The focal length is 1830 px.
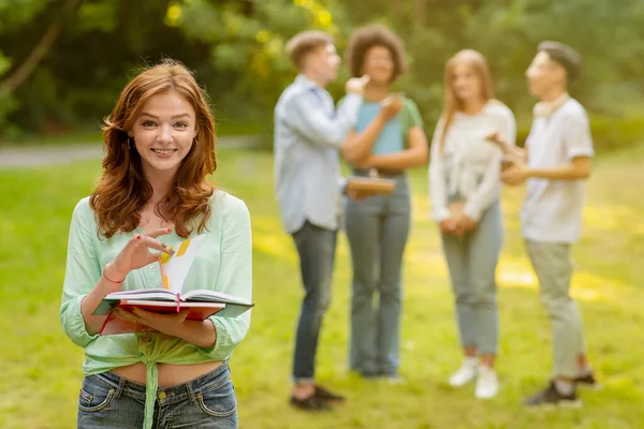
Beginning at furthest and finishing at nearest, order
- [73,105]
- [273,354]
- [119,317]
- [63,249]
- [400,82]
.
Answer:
[73,105], [400,82], [63,249], [273,354], [119,317]

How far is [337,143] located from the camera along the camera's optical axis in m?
10.1

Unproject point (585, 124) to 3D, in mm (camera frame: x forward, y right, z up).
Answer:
(10203, 1472, 501)

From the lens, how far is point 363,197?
429 inches

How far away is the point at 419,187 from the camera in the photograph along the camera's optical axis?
33.3 metres

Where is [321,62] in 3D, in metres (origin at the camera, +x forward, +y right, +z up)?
(10.39, 0.00, 0.86)

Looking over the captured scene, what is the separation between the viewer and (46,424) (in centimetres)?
1022

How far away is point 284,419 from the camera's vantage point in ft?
33.4

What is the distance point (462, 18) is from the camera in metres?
41.8

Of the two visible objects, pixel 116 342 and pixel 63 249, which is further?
pixel 63 249

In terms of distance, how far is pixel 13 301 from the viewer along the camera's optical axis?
52.4ft

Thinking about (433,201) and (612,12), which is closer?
(433,201)

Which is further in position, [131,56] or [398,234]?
[131,56]

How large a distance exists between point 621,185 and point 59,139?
13.4 metres

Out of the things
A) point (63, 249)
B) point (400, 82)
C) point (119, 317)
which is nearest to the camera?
point (119, 317)

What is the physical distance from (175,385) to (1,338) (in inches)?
358

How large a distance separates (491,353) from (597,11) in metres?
28.0

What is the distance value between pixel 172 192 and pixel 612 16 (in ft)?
113

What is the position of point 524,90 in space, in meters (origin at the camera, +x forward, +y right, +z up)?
(41.44, 4.59, 2.81)

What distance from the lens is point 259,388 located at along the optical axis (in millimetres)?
11430

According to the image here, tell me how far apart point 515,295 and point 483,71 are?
6681mm

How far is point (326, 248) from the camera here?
33.9 feet

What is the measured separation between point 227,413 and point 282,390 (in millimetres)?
6380
